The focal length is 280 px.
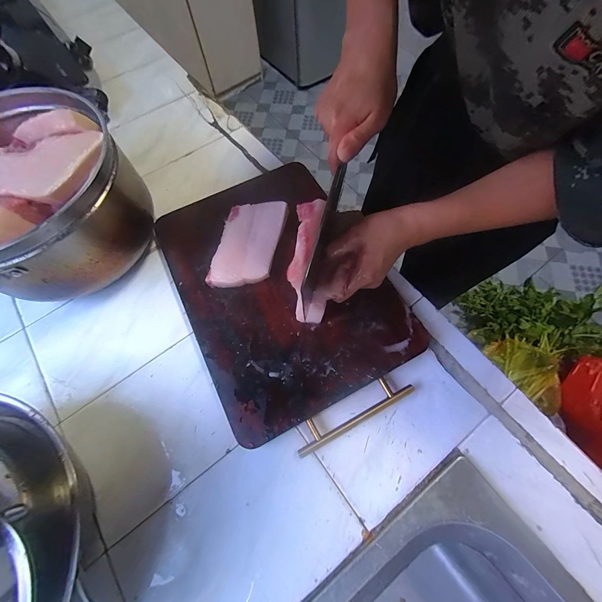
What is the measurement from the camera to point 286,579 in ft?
0.893

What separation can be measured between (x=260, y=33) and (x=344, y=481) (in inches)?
78.73

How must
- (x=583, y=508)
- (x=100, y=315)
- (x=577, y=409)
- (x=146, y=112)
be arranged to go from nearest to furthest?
(x=583, y=508)
(x=100, y=315)
(x=146, y=112)
(x=577, y=409)

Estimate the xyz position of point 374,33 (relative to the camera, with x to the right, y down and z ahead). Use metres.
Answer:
(0.069, -0.250, 0.258)

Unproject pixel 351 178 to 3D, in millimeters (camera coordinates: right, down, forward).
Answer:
(260, -629, 1426)

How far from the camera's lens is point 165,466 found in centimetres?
31.1

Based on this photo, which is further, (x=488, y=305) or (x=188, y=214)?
(x=488, y=305)

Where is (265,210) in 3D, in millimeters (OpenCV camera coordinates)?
(-50, -129, 393)

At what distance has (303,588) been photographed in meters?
0.269

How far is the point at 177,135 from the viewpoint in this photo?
0.514 meters

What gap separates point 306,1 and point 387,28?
1.668 metres

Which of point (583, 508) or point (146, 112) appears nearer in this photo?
point (583, 508)

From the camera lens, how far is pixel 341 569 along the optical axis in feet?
0.892

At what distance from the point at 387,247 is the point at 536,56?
0.170m

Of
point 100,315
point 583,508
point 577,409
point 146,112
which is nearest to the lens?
point 583,508

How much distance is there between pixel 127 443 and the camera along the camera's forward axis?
1.050ft

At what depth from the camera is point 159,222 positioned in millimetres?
415

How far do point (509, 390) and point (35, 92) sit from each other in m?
0.679

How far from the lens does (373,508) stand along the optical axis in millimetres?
291

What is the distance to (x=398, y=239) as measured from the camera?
0.298 m

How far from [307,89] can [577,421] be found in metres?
1.962

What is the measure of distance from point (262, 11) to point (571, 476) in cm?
203.1

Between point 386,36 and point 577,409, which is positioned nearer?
point 386,36
